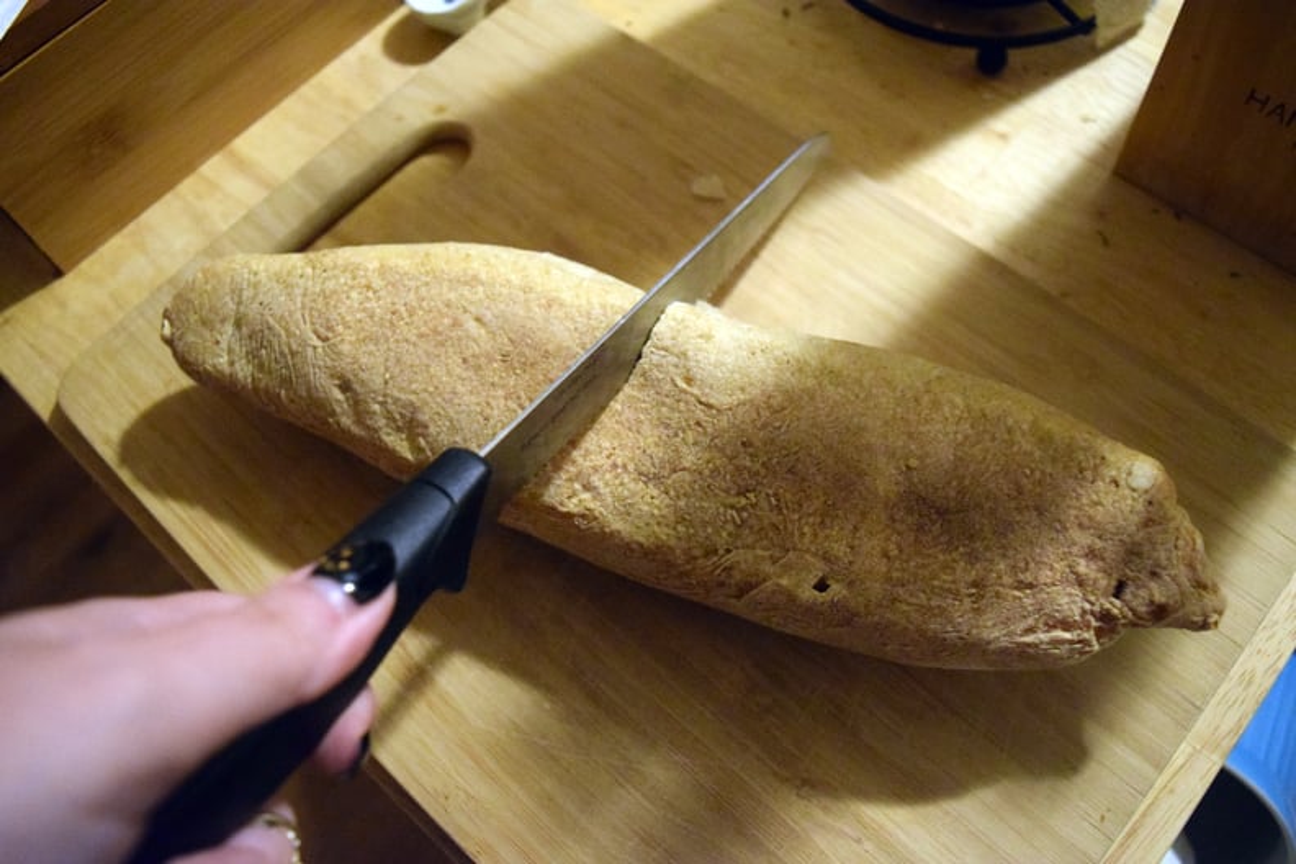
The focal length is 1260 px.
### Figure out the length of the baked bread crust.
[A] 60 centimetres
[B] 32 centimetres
B

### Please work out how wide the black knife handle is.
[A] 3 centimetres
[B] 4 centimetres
A

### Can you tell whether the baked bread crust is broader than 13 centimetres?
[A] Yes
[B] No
B

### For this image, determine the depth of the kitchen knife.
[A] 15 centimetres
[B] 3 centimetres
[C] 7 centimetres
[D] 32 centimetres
D

